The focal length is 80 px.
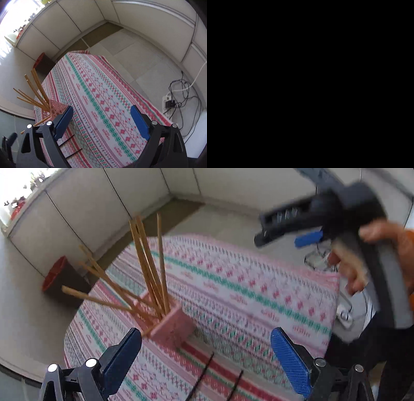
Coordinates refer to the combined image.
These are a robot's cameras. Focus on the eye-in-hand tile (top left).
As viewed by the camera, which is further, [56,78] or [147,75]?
[147,75]

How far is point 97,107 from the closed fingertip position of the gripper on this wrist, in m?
0.128

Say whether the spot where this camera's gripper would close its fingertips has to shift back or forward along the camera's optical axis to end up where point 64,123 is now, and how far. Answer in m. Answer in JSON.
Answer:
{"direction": "back", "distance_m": 0.049}

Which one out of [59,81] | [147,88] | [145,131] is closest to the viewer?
[145,131]

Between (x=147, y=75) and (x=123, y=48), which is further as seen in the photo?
(x=123, y=48)

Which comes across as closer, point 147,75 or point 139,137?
point 139,137

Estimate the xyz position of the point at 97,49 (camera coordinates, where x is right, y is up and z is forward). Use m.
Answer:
(-0.047, 0.361, 0.740)

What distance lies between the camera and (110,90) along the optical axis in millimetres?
253

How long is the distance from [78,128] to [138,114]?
0.781 feet

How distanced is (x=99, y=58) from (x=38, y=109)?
519mm

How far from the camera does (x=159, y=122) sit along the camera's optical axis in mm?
165

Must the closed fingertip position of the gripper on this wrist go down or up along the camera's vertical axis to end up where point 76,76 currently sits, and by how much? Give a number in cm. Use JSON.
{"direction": "up", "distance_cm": 7.5}

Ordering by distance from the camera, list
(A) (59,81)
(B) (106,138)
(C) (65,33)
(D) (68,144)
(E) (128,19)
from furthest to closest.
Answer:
(C) (65,33), (E) (128,19), (A) (59,81), (D) (68,144), (B) (106,138)

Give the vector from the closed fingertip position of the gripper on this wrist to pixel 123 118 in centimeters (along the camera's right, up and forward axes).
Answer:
(5.9, -5.7, 7.7)

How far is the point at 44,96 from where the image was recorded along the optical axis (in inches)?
8.09

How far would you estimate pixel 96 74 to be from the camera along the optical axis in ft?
0.986

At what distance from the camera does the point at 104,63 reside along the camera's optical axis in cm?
32.6

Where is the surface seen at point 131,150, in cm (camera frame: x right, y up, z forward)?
(8.5, -18.5, 15.8)

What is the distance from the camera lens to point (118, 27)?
77.6 centimetres

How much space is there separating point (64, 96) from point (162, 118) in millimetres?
381

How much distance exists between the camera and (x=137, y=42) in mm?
587

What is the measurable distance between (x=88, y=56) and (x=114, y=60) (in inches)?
11.70

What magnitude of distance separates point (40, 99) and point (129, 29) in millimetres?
922

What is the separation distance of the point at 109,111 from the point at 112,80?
0.103m

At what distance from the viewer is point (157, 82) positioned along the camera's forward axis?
16.50 inches

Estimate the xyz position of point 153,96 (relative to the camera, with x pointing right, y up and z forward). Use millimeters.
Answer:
(306, -68, 403)

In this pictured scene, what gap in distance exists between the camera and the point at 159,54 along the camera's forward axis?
46.8 centimetres
